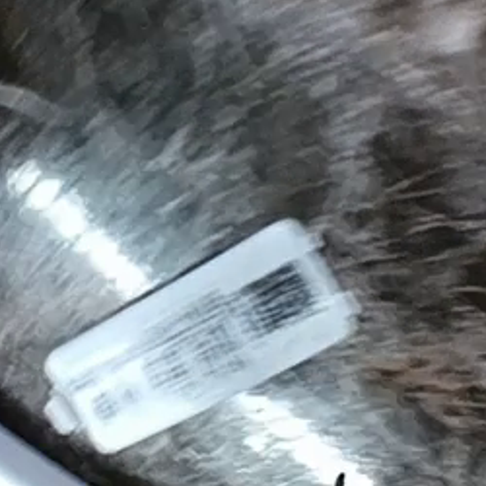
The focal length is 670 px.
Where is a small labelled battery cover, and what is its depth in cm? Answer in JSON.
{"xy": [263, 306], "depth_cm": 11.8}
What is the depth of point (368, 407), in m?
0.12
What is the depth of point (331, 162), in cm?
10.9
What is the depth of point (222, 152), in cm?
11.5
